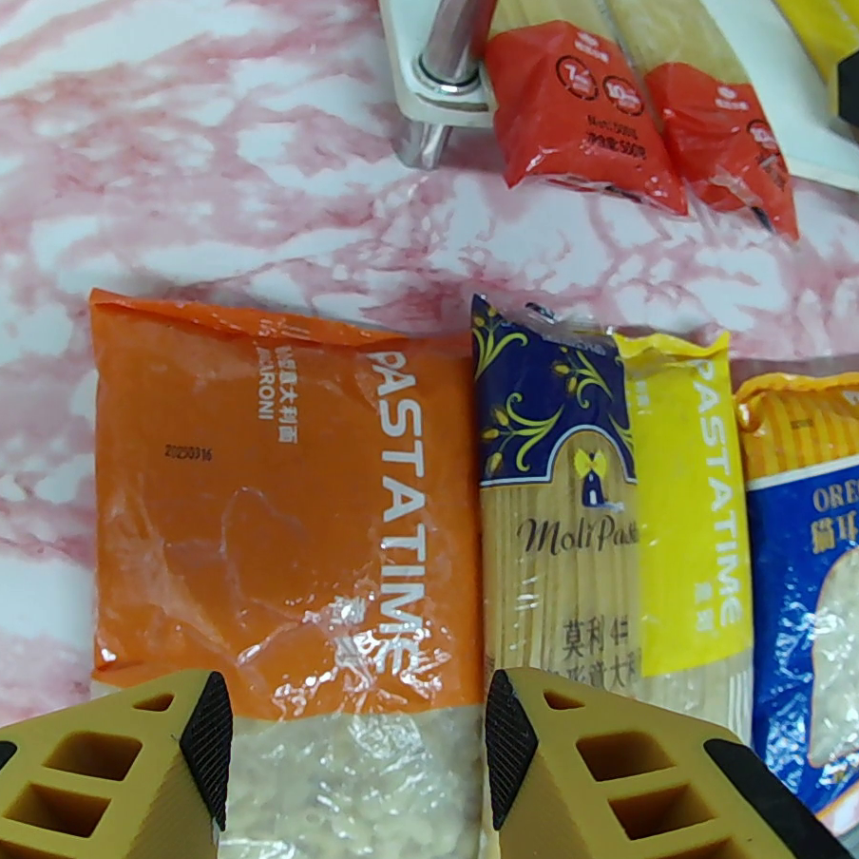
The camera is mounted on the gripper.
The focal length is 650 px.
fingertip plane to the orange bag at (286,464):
12cm
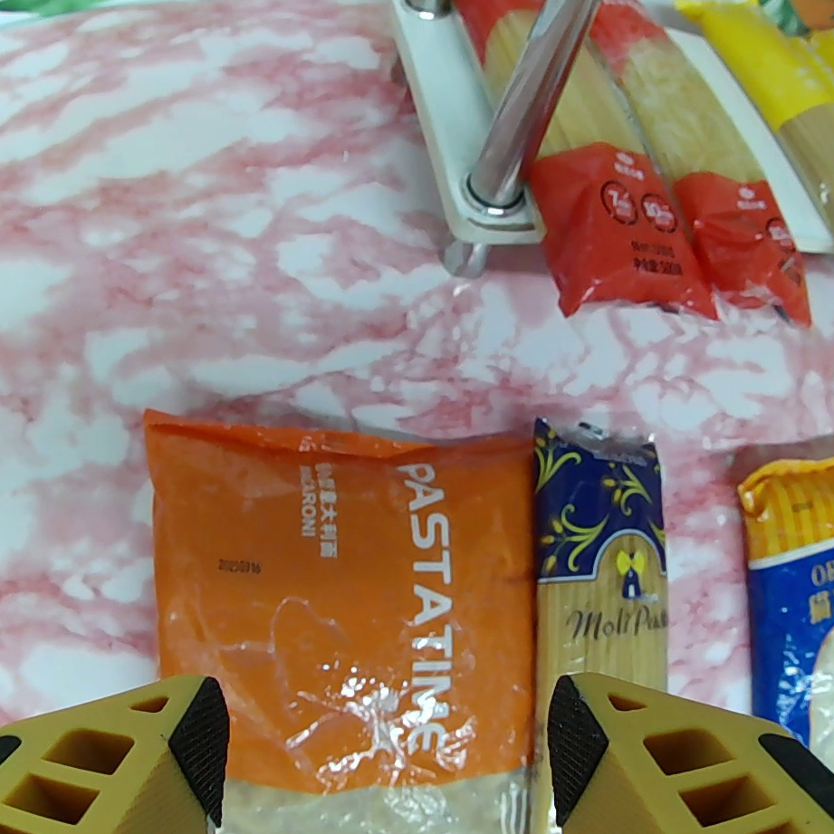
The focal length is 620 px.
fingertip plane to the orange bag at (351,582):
11cm
